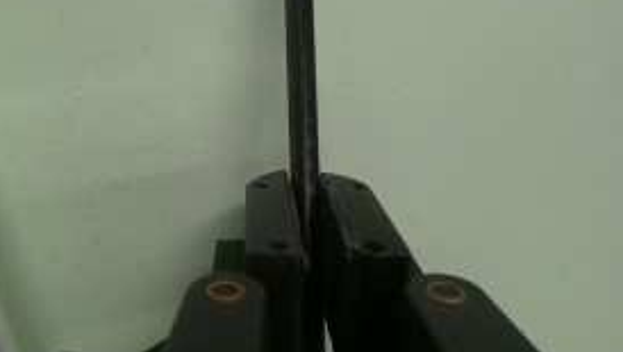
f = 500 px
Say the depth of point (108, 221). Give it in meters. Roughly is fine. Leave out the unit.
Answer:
0.09
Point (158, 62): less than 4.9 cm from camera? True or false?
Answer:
false
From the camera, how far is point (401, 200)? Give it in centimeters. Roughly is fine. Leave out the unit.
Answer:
13
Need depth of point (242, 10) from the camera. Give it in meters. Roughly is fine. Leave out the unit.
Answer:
0.12
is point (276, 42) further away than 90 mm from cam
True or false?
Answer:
true
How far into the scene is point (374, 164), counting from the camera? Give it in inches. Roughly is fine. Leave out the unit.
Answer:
5
